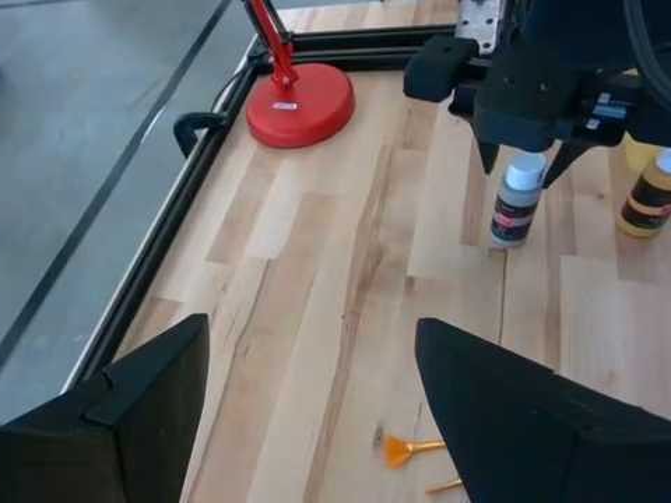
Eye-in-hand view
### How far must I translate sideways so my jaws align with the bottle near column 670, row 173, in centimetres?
29.6 cm to the right

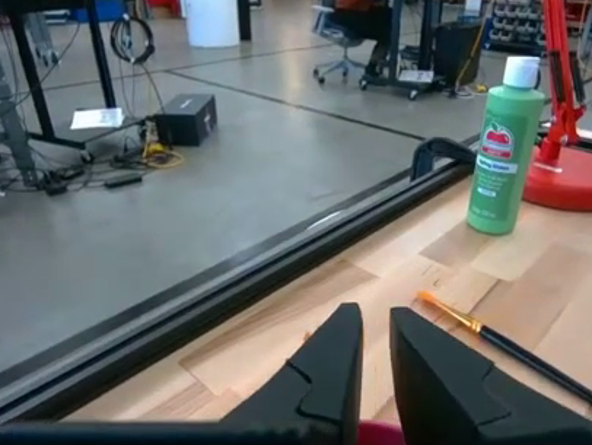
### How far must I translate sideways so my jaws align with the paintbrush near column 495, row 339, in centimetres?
10.3 cm to the right

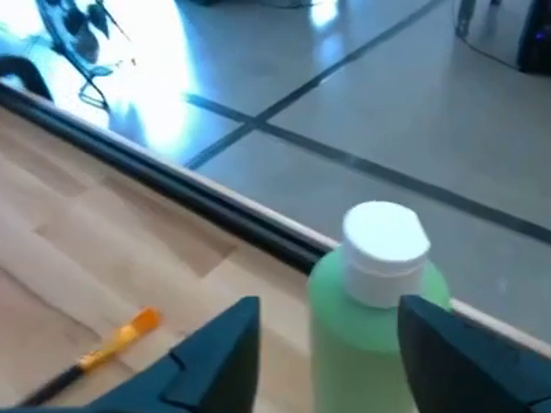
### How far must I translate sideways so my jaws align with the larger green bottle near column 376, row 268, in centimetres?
1.3 cm to the right

